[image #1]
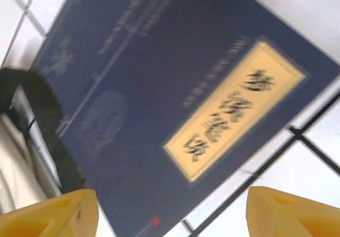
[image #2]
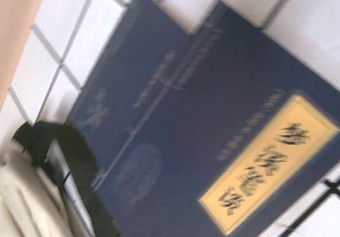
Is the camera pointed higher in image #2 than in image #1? Yes
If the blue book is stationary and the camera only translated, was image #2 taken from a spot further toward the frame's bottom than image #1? No
